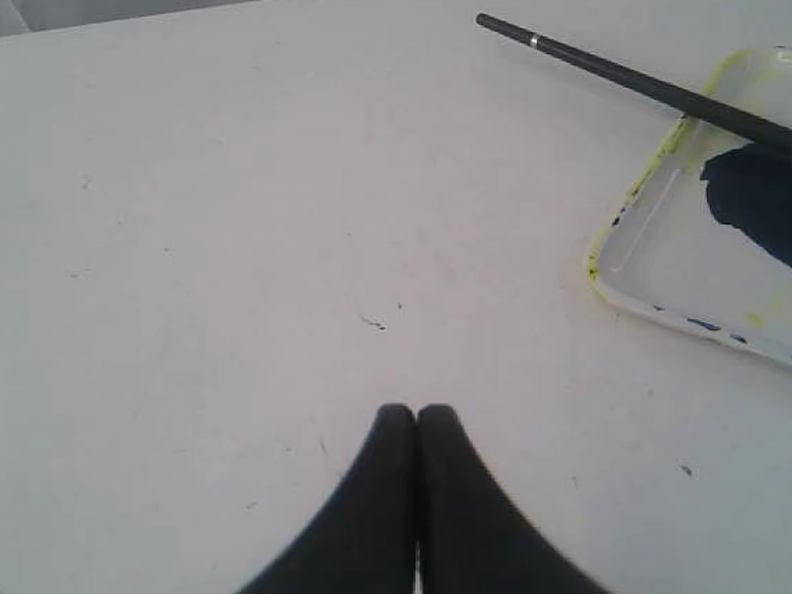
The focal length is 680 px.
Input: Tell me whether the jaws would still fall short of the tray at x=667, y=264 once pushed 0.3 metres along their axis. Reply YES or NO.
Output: NO.
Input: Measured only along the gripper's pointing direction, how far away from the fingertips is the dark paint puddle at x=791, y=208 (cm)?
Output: 23.0 centimetres.
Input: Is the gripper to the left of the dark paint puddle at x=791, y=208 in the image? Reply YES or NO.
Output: YES.
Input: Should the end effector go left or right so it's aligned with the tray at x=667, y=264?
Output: Right.
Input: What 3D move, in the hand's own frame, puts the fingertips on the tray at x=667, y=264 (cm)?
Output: 12.1 centimetres right, 4.0 centimetres down, 20.7 centimetres forward.
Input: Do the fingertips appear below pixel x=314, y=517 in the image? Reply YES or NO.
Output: NO.
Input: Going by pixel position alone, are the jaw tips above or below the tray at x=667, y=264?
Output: Below.
